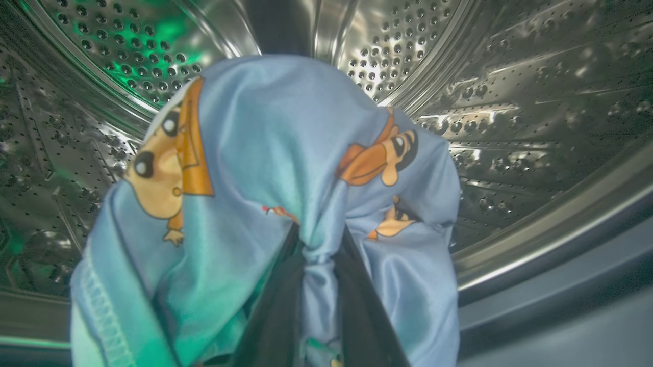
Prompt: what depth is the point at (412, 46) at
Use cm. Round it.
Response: 28

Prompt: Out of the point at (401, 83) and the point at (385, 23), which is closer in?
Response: point at (385, 23)

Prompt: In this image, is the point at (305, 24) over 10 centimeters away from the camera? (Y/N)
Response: Y.

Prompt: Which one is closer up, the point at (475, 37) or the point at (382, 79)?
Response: point at (475, 37)

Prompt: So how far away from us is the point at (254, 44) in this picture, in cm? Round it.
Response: 24

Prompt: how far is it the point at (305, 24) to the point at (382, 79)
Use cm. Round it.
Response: 12

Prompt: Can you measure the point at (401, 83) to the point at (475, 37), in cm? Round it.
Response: 9

